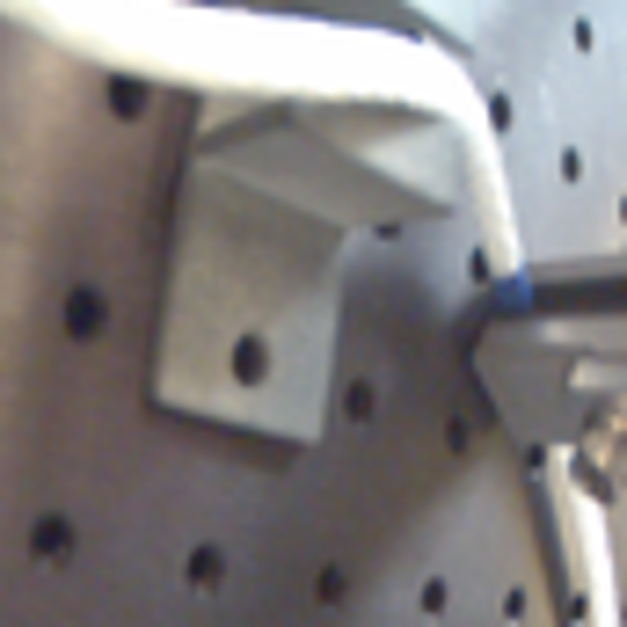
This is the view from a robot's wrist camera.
| nearer item, the spot at pixel (x=586, y=528) vs the spot at pixel (x=120, y=543) | The spot at pixel (x=120, y=543). |
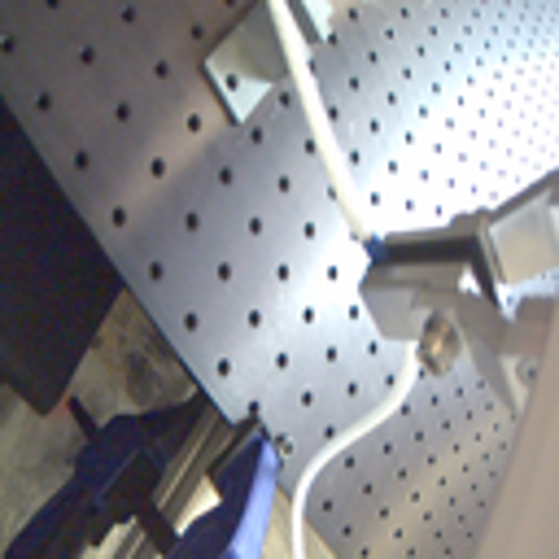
| nearer item, the spot at pixel (x=115, y=434) vs the spot at pixel (x=272, y=417) | The spot at pixel (x=272, y=417). |
